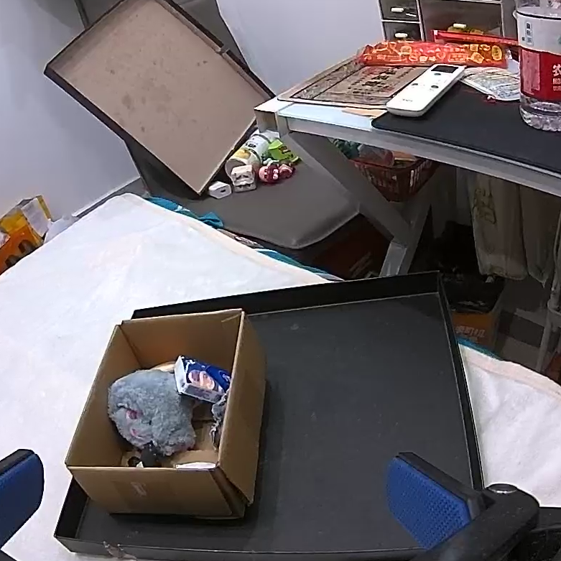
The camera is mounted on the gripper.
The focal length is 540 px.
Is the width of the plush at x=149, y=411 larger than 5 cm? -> yes
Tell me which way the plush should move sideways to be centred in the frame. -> right
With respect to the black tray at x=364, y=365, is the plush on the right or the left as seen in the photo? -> left
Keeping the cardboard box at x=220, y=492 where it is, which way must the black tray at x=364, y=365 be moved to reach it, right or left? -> left
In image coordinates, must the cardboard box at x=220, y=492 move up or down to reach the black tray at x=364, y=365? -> up
